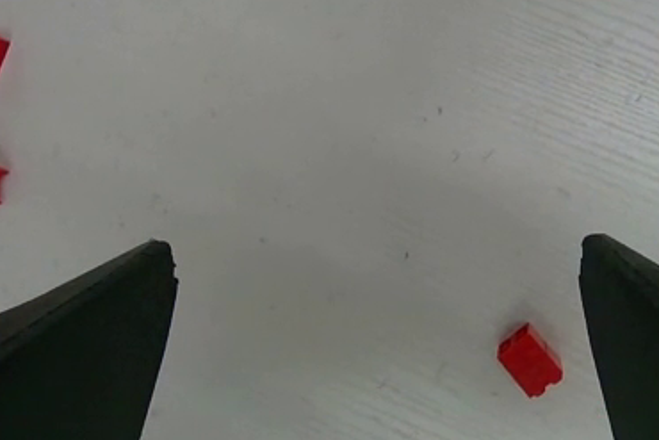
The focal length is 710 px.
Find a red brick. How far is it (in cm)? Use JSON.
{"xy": [529, 360], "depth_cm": 26.1}
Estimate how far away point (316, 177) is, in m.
0.29
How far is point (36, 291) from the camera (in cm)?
31.1
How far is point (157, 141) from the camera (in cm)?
29.9
